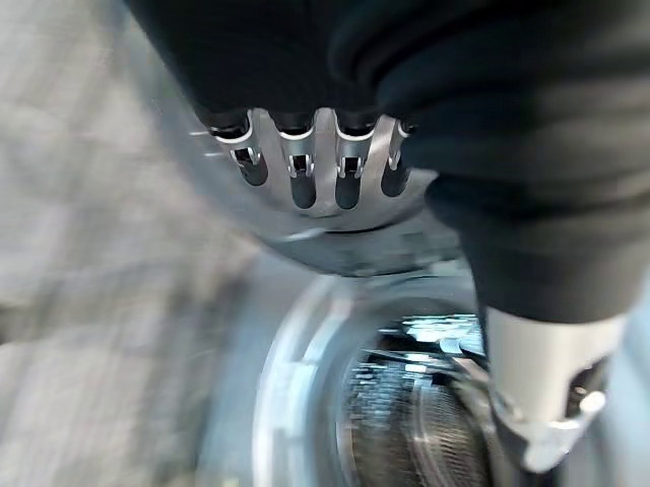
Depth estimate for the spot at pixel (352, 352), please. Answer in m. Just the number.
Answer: 0.446
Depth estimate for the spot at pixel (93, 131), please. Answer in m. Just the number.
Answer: 0.510
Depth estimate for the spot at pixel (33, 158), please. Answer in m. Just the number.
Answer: 0.455
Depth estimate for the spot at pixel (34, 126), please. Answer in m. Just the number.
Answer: 0.458
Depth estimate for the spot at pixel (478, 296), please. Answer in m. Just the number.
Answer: 0.068
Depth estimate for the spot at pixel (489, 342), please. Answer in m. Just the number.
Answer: 0.070
